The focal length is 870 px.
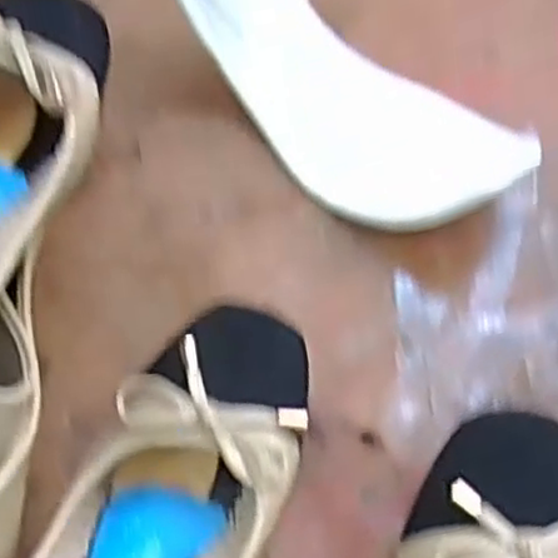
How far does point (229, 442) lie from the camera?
0.32 meters

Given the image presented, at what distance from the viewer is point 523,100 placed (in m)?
0.44

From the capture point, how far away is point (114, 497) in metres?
0.36

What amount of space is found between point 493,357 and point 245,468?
131mm

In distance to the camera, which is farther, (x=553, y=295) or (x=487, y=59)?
(x=487, y=59)

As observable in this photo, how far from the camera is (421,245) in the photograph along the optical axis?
0.41 meters

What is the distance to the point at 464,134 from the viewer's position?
40.1 centimetres

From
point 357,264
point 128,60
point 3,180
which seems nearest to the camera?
point 3,180

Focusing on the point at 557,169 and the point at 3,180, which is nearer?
the point at 3,180

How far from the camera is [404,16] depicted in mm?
468

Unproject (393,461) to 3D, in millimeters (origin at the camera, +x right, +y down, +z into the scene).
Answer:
(49, 78, 366)

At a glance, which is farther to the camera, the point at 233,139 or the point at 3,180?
the point at 233,139

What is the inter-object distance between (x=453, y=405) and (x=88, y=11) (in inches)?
9.11

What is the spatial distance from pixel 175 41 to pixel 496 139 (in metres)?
0.17

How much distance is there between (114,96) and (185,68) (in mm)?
39

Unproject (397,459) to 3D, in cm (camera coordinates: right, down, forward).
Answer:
(5.1, 7.8, 36.6)

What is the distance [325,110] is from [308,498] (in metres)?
0.18

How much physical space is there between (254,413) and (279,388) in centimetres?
2.0

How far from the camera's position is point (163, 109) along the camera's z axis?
0.44 m

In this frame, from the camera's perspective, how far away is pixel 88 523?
0.35 metres

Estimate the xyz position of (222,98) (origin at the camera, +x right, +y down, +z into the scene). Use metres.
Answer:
(-0.028, -0.088, 0.443)

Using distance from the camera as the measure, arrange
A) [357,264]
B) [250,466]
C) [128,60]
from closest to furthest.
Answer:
[250,466], [357,264], [128,60]

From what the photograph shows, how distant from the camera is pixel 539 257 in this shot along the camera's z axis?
1.330 feet
